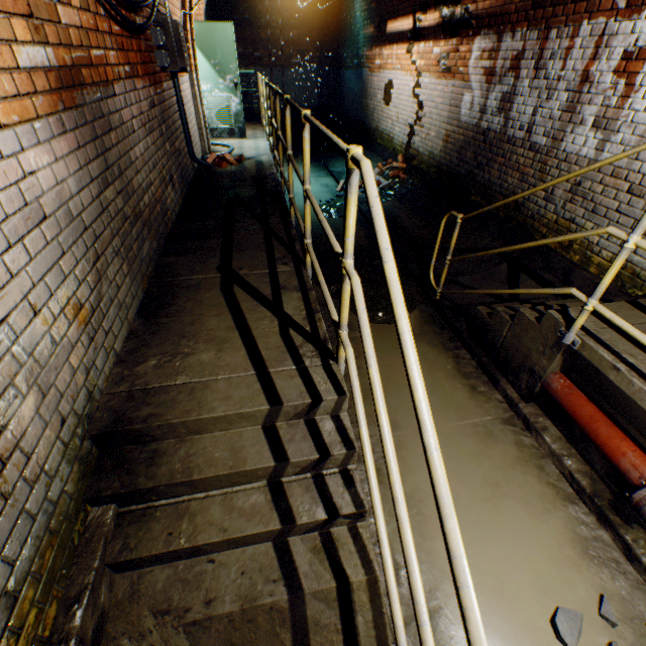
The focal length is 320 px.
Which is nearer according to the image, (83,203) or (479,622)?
(479,622)

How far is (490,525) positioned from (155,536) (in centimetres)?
214

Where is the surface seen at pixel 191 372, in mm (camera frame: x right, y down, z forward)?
(-822, 312, 2016)

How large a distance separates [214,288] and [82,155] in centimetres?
121

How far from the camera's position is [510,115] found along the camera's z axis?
4.48 m

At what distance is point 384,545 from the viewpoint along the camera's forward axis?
1531mm

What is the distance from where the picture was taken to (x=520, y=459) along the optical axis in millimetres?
2646

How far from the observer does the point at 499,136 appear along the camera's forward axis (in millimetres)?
4734

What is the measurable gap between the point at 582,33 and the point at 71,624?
6.03 metres

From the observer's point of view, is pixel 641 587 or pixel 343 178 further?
pixel 343 178

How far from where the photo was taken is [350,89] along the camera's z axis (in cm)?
1116

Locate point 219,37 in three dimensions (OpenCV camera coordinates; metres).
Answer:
(-2.18, -6.00, 6.79)

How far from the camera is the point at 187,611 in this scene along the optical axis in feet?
5.00

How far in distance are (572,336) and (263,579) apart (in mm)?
2552

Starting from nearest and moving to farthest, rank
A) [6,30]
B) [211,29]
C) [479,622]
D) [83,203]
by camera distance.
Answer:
1. [479,622]
2. [6,30]
3. [83,203]
4. [211,29]

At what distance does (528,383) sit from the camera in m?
2.86

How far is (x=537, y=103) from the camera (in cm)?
404

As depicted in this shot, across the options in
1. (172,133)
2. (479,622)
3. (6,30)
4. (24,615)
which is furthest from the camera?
(172,133)

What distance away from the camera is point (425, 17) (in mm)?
6027

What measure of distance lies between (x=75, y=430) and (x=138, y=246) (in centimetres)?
160

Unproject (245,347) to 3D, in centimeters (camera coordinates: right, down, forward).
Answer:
(-53, 17, 220)

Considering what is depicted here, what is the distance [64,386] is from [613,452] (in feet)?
10.9
